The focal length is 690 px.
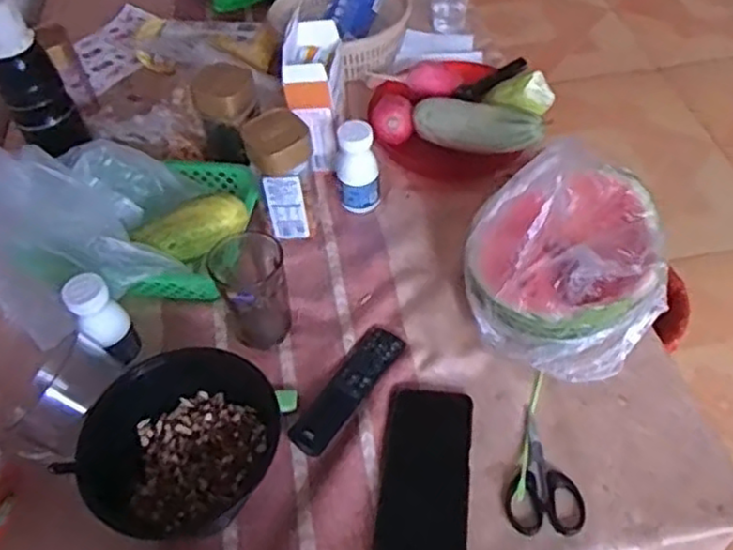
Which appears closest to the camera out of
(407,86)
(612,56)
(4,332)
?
(4,332)

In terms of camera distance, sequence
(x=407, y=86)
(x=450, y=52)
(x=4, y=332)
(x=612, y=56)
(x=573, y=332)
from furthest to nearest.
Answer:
1. (x=612, y=56)
2. (x=450, y=52)
3. (x=407, y=86)
4. (x=4, y=332)
5. (x=573, y=332)

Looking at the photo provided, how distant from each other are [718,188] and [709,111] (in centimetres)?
26.7

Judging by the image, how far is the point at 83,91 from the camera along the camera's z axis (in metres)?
1.041

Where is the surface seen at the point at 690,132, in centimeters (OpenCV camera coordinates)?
(71.8, -31.7, 152.9)

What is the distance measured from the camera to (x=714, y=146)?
1498mm

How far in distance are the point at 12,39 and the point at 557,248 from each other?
613 millimetres

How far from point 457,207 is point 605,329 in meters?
0.247

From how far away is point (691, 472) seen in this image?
1.960ft

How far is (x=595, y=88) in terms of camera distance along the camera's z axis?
1.638m

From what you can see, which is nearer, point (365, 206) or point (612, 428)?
point (612, 428)

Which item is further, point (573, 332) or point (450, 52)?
point (450, 52)

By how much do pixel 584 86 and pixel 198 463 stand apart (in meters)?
1.373

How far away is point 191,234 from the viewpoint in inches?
28.12

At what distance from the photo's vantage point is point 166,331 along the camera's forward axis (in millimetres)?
735

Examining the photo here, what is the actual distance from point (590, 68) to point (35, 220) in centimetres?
140.1

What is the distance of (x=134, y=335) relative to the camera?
720 millimetres

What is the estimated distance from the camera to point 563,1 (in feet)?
6.126

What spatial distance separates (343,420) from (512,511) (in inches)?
6.69

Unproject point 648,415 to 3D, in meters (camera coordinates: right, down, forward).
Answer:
(0.260, 0.128, 0.646)

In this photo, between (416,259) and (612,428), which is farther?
(416,259)

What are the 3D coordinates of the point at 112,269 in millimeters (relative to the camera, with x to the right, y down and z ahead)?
(-254, -6, 693)

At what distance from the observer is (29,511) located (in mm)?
621
